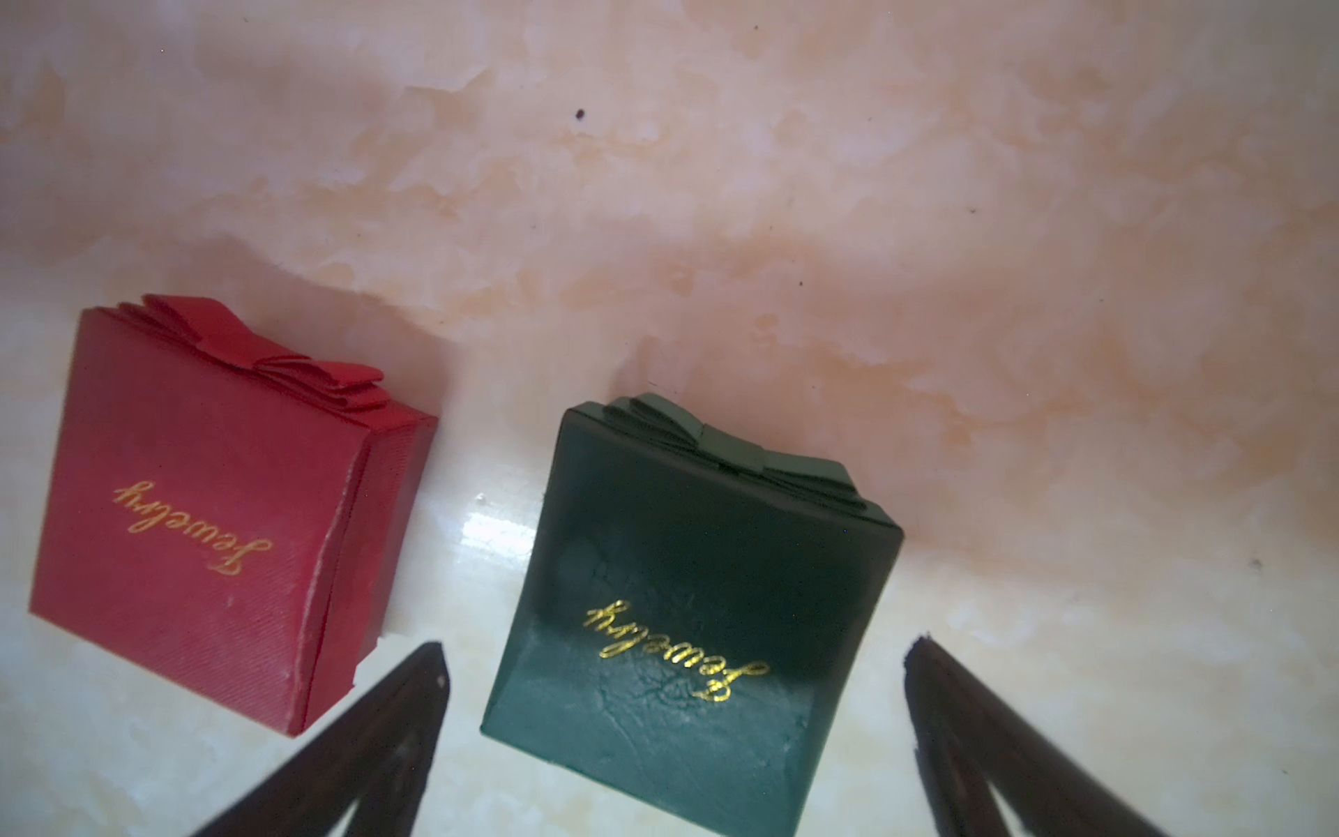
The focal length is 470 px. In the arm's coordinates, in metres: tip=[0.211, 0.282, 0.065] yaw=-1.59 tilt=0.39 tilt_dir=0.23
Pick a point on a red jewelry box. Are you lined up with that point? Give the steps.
Red jewelry box: pixel (239, 469)
Where the gripper would land: (681, 628)
Gap right in the image ~ -0.113 m
Gap up in the image ~ 0.033 m
Image right, in the arm's axes = (cos(yaw), sin(yaw)) = (cos(-1.59), sin(-1.59)) = (-0.019, -1.000)
Image up, in the arm's axes = (-sin(yaw), cos(yaw)) = (1.000, -0.019)
Move = gap right * image right + gap up * image up = -0.113 * (-0.019, -1.000) + 0.033 * (1.000, -0.019) = (0.035, 0.112) m
Target = tip + move = (0.211, 0.282) + (0.035, 0.112) = (0.246, 0.394) m
Length of the move = sqrt(0.035**2 + 0.112**2) = 0.117 m
Lined up (within 0.02 m)? 0.117 >= 0.02, so no
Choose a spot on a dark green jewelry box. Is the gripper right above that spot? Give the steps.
Dark green jewelry box: pixel (713, 556)
Where the gripper would land: (681, 628)
Gap right in the image ~ 0.008 m
Gap up in the image ~ 0.016 m
Image right, in the arm's axes = (cos(yaw), sin(yaw)) = (cos(-1.59), sin(-1.59)) = (-0.019, -1.000)
Image up, in the arm's axes = (-sin(yaw), cos(yaw)) = (1.000, -0.019)
Move = gap right * image right + gap up * image up = 0.008 * (-0.019, -1.000) + 0.016 * (1.000, -0.019) = (0.016, -0.008) m
Target = tip + move = (0.211, 0.282) + (0.016, -0.008) = (0.227, 0.274) m
Length of the move = sqrt(0.016**2 + (-0.008)**2) = 0.018 m
Lined up (within 0.02 m)? 0.018 < 0.02, so yes
